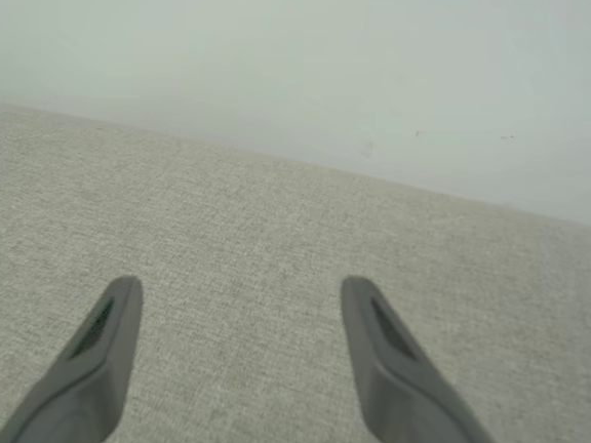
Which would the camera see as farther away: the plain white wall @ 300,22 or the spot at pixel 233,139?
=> The spot at pixel 233,139 is the farther one.
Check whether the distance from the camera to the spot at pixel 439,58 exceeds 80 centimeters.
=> Nope.
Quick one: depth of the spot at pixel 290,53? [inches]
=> About 18.0 inches.
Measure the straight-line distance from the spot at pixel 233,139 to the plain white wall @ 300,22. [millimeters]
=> 132 millimeters or so.
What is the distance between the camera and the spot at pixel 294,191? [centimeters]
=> It's 29.5 centimeters away.
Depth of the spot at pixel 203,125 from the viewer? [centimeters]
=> Depth: 51.6 centimeters.
